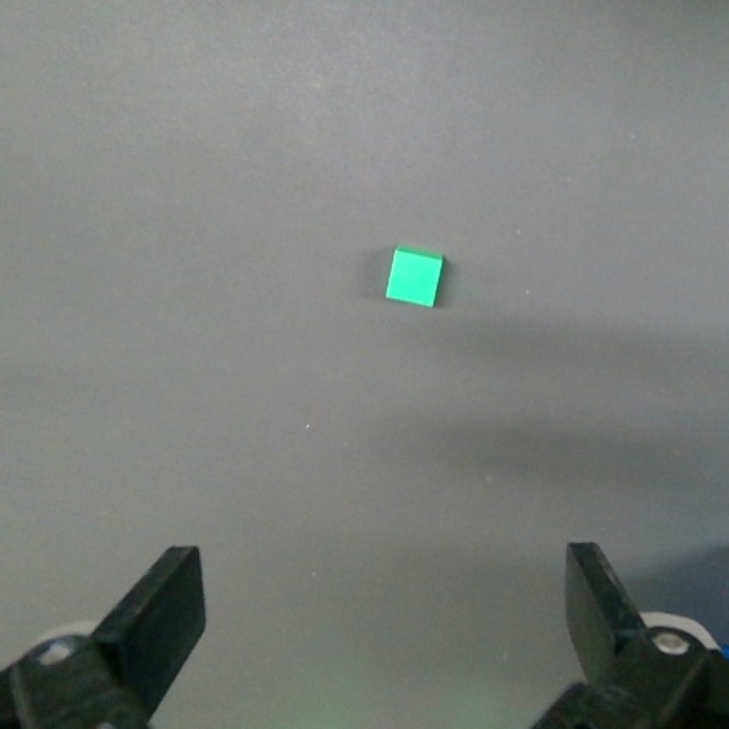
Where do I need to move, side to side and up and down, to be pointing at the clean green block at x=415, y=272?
Right: 0.2 centimeters, up: 9.4 centimeters.
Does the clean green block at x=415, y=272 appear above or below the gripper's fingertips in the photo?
Above.
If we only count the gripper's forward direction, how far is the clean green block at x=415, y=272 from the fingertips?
30.8 centimeters.
